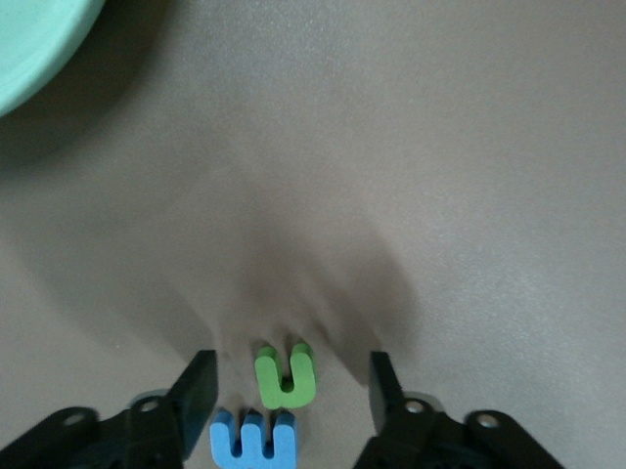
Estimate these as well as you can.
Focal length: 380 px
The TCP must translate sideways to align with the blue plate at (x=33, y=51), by 7.2 centimetres left.
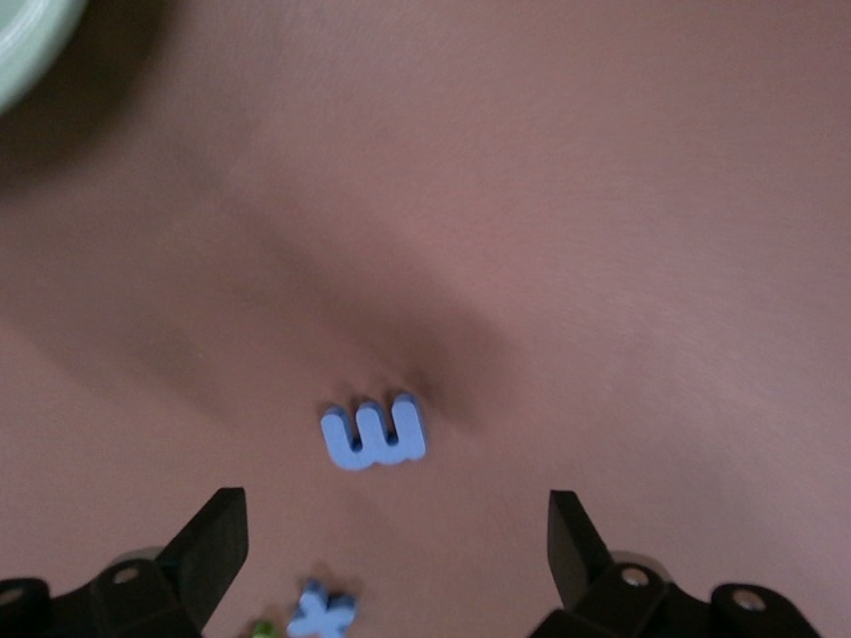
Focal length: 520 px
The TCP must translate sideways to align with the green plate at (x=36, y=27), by 9.4 centimetres left.
